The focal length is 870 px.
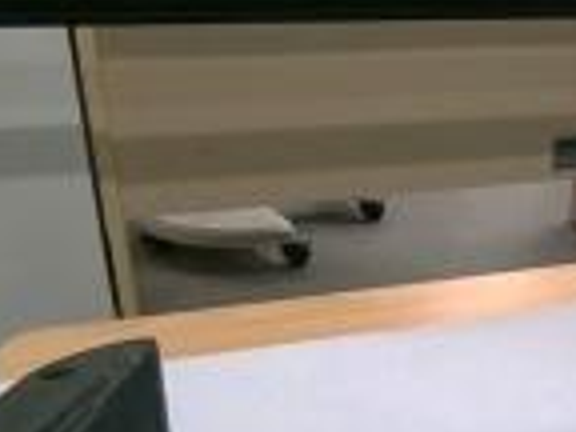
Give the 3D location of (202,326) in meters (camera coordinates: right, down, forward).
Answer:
(-0.048, 0.066, 0.534)

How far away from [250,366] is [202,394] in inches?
1.24

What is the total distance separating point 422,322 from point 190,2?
704 millimetres

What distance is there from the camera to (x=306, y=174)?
1561 millimetres

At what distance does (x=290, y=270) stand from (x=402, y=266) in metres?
0.261

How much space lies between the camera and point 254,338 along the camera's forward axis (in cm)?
51.7

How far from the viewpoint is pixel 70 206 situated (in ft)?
4.805

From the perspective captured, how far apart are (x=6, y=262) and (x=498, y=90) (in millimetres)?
855

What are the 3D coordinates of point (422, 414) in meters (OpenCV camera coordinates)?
(0.061, 0.091, 0.392)

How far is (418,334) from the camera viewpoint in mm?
467

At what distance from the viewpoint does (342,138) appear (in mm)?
1542

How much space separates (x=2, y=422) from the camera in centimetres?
8.0

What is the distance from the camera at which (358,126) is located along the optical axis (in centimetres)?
153.8

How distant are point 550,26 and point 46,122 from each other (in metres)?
0.830

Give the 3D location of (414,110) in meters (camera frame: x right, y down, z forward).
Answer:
(0.223, -0.185, 1.541)

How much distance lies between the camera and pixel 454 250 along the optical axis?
213.7 centimetres

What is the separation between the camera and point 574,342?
1.469 feet

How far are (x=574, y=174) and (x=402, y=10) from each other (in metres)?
0.659
